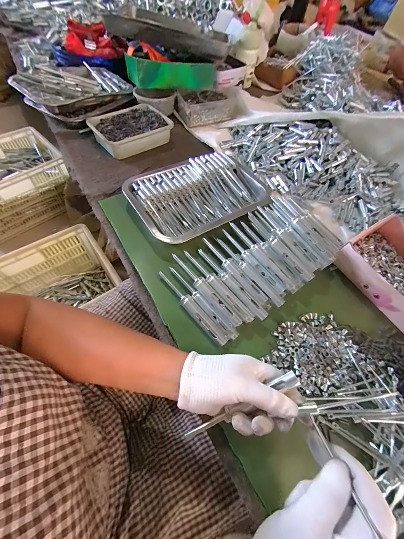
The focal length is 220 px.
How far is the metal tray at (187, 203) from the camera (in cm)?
44.6
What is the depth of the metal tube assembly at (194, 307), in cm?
33.3
